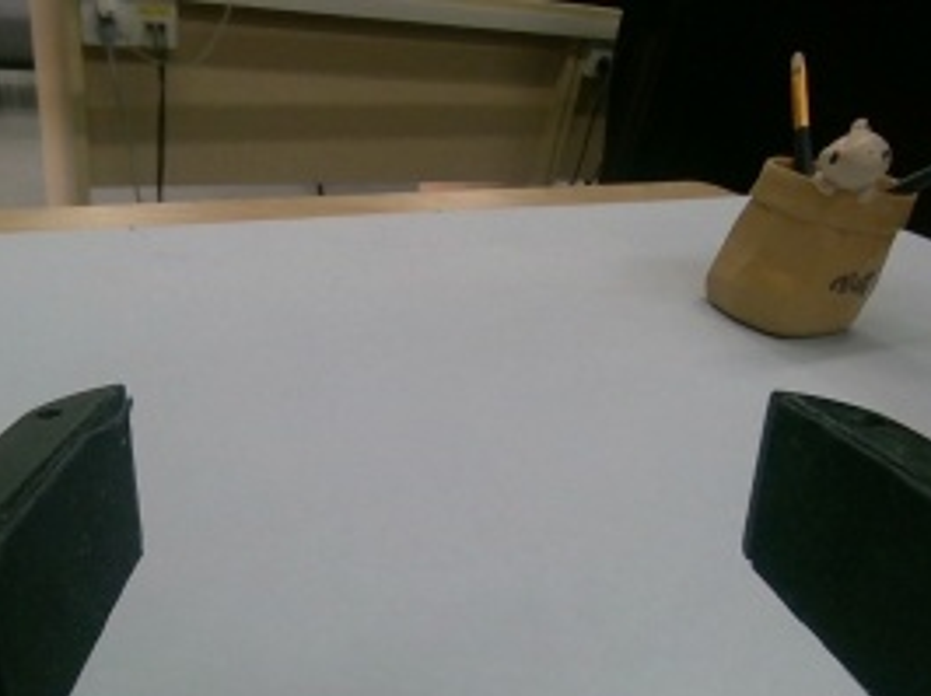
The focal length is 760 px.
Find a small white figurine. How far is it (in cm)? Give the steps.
Position in the image: (855, 162)
Endpoints: (832, 144), (876, 188)
Span in pixels = sqrt((876 - 832)**2 + (188 - 144)**2) = 62 px
True span ~ 2.9 cm
Distance from the camera = focal length * true span / span in pixels = 760 * 2.9 / 62 = 35.5 cm
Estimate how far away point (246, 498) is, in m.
0.231
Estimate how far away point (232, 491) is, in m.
0.234
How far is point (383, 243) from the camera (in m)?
0.436
